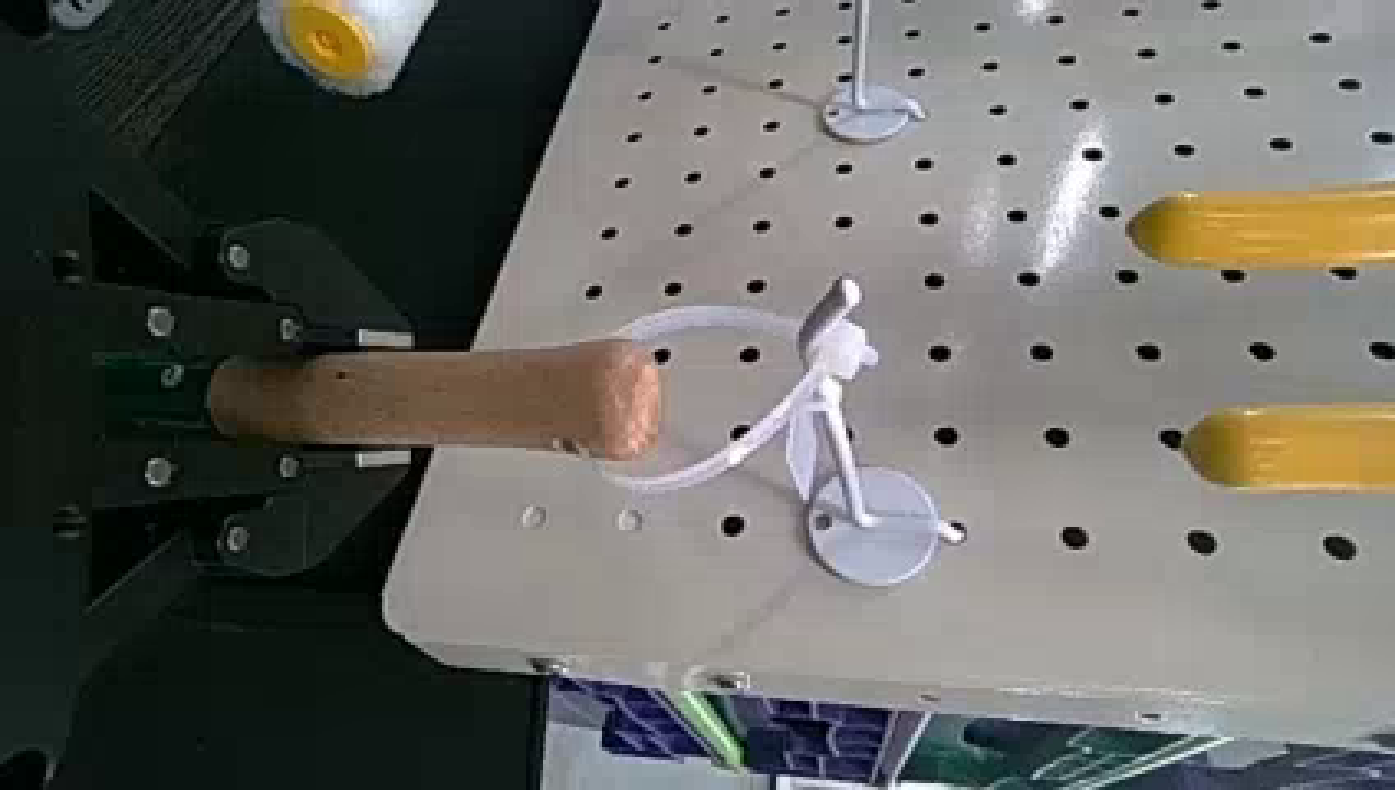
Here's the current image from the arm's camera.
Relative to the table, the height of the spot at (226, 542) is 4 inches.
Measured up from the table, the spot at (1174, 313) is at 0 inches.
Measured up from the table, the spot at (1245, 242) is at 4 inches.
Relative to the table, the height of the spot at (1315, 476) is 3 inches.
